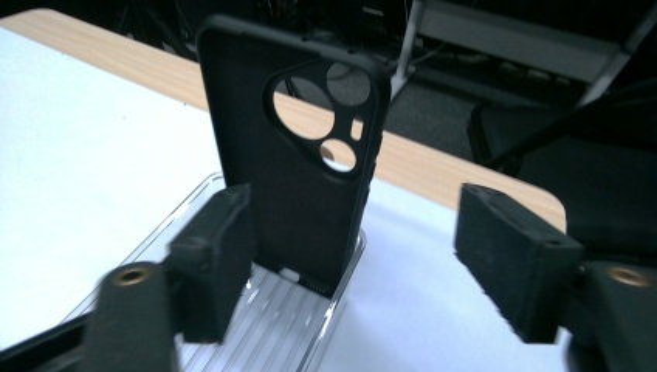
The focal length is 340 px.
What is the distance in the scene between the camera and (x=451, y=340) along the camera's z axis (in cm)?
21.6

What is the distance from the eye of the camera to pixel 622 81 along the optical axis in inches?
48.98

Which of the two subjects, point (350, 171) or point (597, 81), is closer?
point (350, 171)

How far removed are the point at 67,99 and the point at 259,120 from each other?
1.094ft

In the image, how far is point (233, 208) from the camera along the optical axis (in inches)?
3.33

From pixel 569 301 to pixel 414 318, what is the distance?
0.559 feet

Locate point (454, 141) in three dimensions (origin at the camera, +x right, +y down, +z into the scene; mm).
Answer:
(524, -180, 1388)

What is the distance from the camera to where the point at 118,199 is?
10.82 inches

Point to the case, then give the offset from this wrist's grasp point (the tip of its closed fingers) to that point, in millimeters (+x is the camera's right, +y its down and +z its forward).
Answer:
[299,186], offset (-23, -6, 54)

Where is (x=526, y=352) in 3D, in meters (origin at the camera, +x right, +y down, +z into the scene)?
(0.127, 0.107, 0.213)

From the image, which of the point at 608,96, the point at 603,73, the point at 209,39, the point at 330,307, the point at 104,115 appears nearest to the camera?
the point at 209,39

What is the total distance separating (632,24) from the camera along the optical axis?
117.3 centimetres

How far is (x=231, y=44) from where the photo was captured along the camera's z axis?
124mm

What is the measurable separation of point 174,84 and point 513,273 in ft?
1.44

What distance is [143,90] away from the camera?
1.240ft

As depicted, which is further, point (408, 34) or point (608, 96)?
point (408, 34)

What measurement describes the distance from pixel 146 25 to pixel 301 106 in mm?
1359

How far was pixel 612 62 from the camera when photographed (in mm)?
1189
